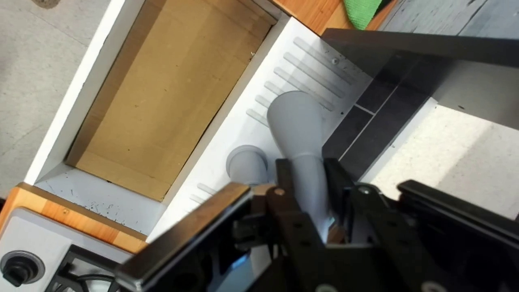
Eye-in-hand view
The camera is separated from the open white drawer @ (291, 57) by 32 centimeters.
